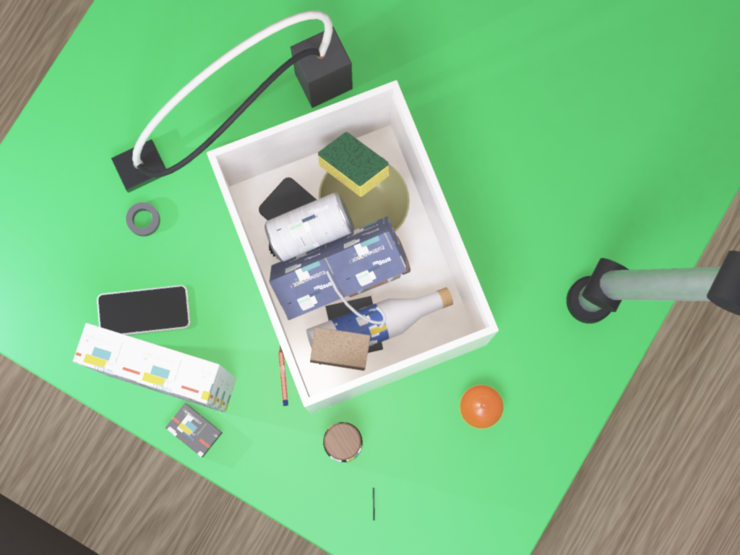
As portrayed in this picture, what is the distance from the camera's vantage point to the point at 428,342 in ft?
7.470

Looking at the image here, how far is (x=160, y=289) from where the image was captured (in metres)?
2.283

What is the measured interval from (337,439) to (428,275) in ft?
1.031

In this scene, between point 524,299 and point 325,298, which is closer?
point 325,298

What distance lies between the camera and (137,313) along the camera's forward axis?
2.278 m

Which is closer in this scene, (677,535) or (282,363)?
(282,363)

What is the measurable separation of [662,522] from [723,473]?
15.9 cm

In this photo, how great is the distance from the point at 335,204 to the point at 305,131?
0.131m

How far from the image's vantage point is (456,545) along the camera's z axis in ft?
7.330

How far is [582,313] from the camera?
7.387ft

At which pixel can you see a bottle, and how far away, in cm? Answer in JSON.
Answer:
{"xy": [394, 313], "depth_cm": 220.9}

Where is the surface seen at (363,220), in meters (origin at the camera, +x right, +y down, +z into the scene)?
(-0.011, -0.089, 2.226)

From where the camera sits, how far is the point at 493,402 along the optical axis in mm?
2206

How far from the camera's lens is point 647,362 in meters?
2.888

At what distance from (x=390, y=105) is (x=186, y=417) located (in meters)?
0.581

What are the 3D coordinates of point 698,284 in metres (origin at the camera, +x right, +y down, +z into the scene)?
(0.410, 0.009, 1.783)

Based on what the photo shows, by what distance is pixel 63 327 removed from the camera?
7.489 feet

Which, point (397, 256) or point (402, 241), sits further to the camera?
point (402, 241)

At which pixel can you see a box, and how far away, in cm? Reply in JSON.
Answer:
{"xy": [340, 348], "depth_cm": 214.0}
